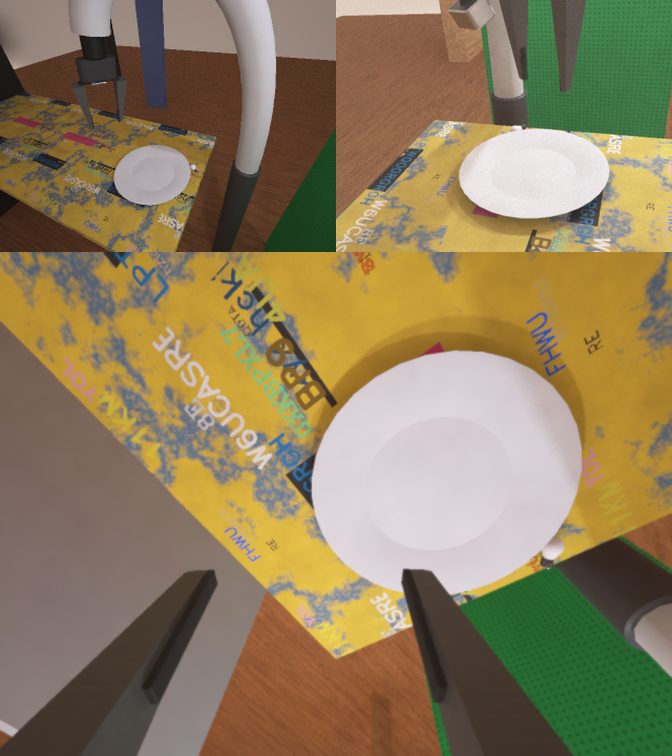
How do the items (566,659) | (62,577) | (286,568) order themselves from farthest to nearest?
1. (566,659)
2. (62,577)
3. (286,568)

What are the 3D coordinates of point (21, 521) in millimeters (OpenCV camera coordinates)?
(-457, 25, 436)

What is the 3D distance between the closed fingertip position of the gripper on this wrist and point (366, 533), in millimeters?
226

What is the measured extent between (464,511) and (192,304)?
318 millimetres

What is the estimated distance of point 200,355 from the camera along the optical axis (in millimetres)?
273

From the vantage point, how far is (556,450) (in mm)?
272

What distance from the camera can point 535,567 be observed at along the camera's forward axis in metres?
0.341

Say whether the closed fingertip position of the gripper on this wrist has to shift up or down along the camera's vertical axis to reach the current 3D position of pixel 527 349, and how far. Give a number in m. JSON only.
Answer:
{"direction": "up", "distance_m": 0.155}

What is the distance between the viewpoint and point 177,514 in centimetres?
68.4

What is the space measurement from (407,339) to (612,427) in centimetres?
20.4

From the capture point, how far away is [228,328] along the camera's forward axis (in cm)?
26.2

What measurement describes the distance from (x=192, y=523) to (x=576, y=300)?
2.426 ft

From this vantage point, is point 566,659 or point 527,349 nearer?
point 527,349

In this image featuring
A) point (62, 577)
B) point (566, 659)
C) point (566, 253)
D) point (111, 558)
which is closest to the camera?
point (566, 253)

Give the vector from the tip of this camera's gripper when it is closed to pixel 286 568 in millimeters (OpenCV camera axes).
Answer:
(-50, 54, 261)

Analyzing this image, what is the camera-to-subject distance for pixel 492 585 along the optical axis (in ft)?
1.167

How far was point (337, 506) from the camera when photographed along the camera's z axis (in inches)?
12.34

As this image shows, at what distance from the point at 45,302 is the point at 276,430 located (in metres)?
0.226

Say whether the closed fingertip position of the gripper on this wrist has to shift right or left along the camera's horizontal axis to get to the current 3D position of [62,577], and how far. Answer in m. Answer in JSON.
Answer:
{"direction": "left", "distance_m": 0.393}

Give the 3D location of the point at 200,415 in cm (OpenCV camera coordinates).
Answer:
(-13.3, -8.8, 29.6)

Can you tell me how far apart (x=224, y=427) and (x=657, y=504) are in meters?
0.437

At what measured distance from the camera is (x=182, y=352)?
27.3cm

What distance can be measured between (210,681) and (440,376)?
1.995 ft

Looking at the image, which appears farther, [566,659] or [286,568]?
[566,659]

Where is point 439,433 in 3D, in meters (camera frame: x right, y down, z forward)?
(0.097, -0.066, 0.282)

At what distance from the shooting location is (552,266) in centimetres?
22.8
